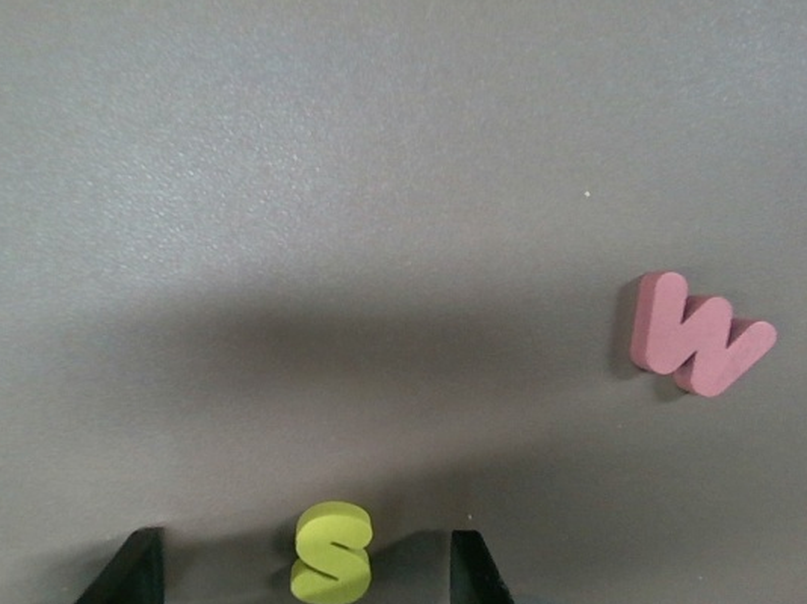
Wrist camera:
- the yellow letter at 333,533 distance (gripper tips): 2.3 cm
